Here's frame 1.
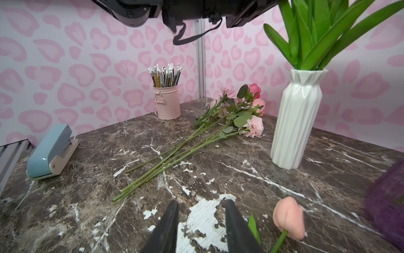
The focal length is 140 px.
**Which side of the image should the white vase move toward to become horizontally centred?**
Left

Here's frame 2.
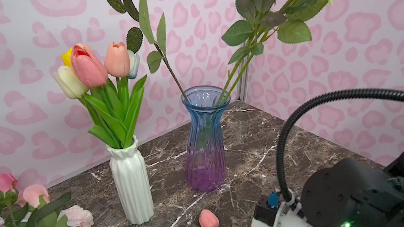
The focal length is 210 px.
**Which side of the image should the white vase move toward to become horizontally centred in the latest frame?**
Right

